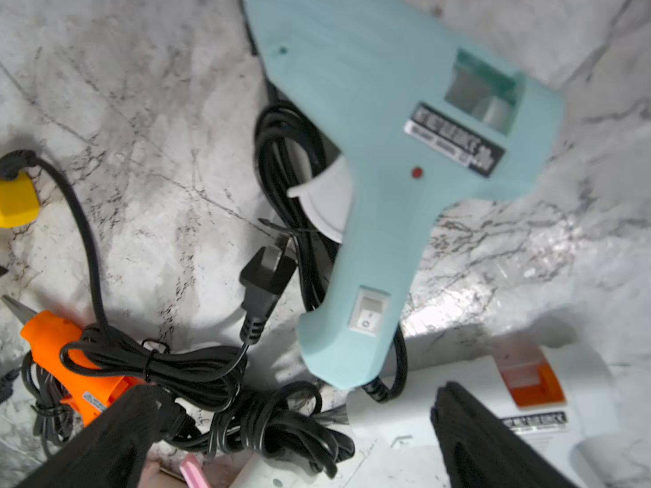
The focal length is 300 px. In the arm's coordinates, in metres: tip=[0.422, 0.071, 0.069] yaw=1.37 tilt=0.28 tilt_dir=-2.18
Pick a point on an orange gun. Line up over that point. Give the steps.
Orange gun: pixel (48, 331)
Going straight down, the gripper lands at: (308, 367)
Gap right in the image ≈ -0.177 m
Gap up in the image ≈ -0.042 m, after correcting for the viewing angle (in raw pixels, the point is above the landing spot)
Image right, in the arm's axes = (cos(yaw), sin(yaw)) = (cos(1.37), sin(1.37)) = (0.199, 0.980)
Image up, in the arm's axes = (-sin(yaw), cos(yaw)) = (-0.980, 0.199)
Move = gap right × image right + gap up × image up = -0.177 × (0.199, 0.980) + (-0.042) × (-0.980, 0.199) = (0.006, -0.182) m
Goal = tip + move = (0.422, 0.071) + (0.006, -0.182) = (0.428, -0.111) m
Length of the move = √(0.006² + (-0.182)²) = 0.182 m
Lined up before the move (within 0.02 m)? 0.182 ≥ 0.02, so no
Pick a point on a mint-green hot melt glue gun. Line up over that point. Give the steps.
Mint-green hot melt glue gun: pixel (441, 123)
Going straight down, the gripper lands at: (308, 367)
Gap right in the image ≈ 0.033 m
Gap up in the image ≈ 0.078 m
Image right, in the arm's axes = (cos(yaw), sin(yaw)) = (cos(1.37), sin(1.37)) = (0.199, 0.980)
Image up, in the arm's axes = (-sin(yaw), cos(yaw)) = (-0.980, 0.199)
Move = gap right × image right + gap up × image up = 0.033 × (0.199, 0.980) + 0.078 × (-0.980, 0.199) = (-0.070, 0.048) m
Goal = tip + move = (0.422, 0.071) + (-0.070, 0.048) = (0.352, 0.119) m
Length of the move = √((-0.070)² + 0.048²) = 0.085 m
Lined up before the move (within 0.02 m)? 0.085 ≥ 0.02, so no
